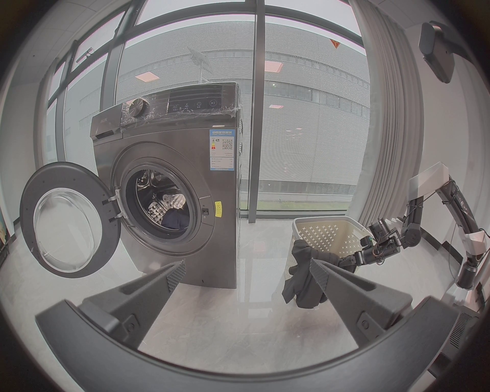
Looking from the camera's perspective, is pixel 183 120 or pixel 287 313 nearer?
pixel 183 120

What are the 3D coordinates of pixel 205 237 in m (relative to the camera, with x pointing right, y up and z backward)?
(-0.141, -0.155, -0.450)

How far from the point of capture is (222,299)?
53.4 centimetres

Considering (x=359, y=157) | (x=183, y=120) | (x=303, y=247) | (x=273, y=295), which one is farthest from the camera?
(x=359, y=157)

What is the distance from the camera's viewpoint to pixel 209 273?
528 mm

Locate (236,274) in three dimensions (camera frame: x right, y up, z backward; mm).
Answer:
(-37, -346, -525)

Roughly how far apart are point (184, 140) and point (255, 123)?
2.315ft

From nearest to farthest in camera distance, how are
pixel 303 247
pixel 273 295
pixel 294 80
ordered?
pixel 303 247 → pixel 273 295 → pixel 294 80

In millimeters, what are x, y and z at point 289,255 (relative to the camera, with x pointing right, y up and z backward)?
(222, -301, -603)

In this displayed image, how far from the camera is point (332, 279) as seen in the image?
2.55 inches

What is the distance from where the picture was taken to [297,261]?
0.42 meters

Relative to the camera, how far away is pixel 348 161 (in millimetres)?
1075

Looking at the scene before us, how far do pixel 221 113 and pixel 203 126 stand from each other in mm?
58

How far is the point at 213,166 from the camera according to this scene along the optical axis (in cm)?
34.8

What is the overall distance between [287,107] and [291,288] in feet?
3.78

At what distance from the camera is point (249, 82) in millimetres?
822

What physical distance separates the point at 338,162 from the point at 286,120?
65.1 cm

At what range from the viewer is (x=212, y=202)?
0.39 metres

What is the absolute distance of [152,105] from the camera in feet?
0.92

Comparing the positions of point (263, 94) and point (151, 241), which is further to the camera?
point (263, 94)

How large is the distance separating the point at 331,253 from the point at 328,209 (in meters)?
1.13

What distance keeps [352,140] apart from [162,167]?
148.2cm
